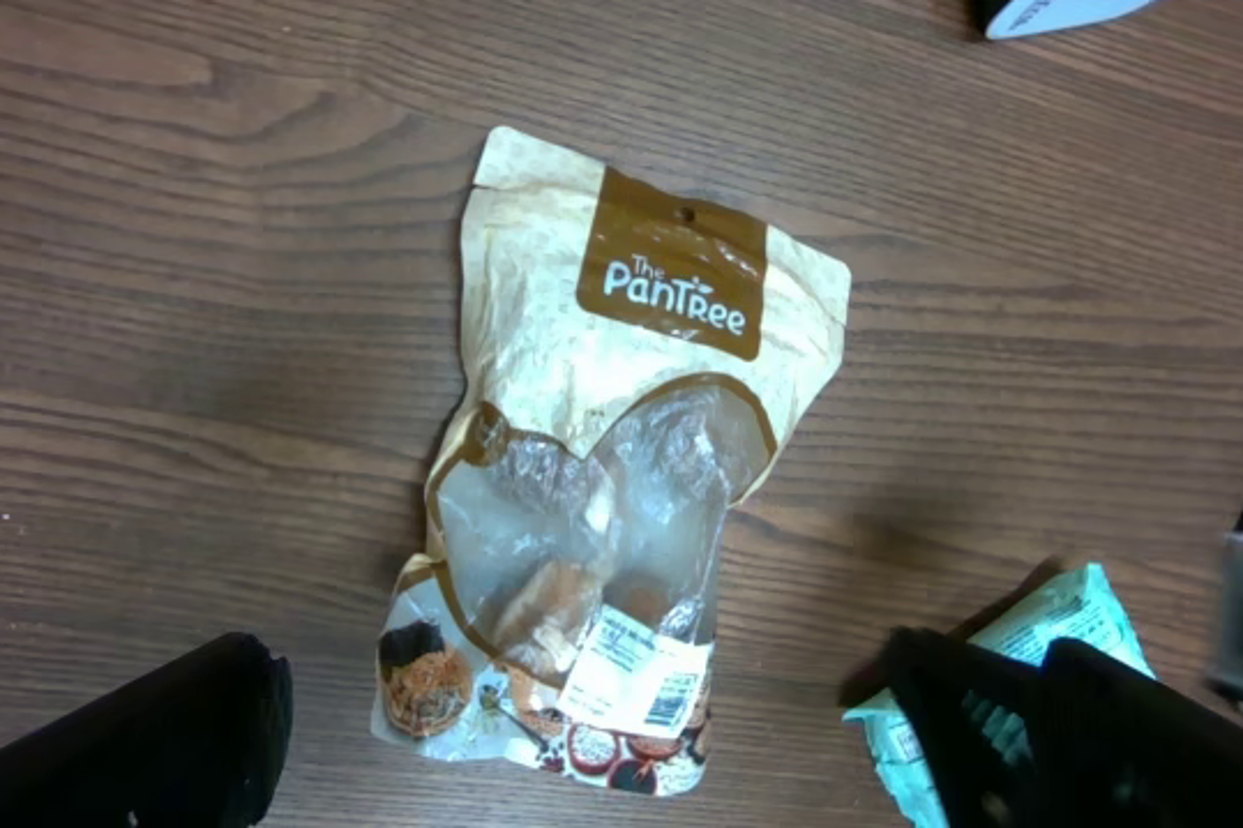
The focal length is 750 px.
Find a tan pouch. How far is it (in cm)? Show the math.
Position in the image: (656, 312)
Edge pixels: (556, 771), (670, 197)
Size in the image = sqrt((670 - 556)^2 + (771 - 197)^2) = 585 px
Actual size ≈ 21.5 cm
Distance = focal length * actual size / size in the image = 750 * 21.5 / 585 = 27.6 cm
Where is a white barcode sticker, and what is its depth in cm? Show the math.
Position in the image: (639, 670)
Edge pixels: (578, 658), (692, 700)
Size in the image = sqrt((692 - 578)^2 + (700 - 658)^2) = 121 px
Actual size ≈ 4.4 cm
Distance = focal length * actual size / size in the image = 750 * 4.4 / 121 = 27.3 cm
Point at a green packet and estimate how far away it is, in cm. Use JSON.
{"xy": [1071, 610], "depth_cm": 31.5}
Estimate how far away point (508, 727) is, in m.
0.261
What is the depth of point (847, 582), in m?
0.322
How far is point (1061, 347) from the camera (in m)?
0.341
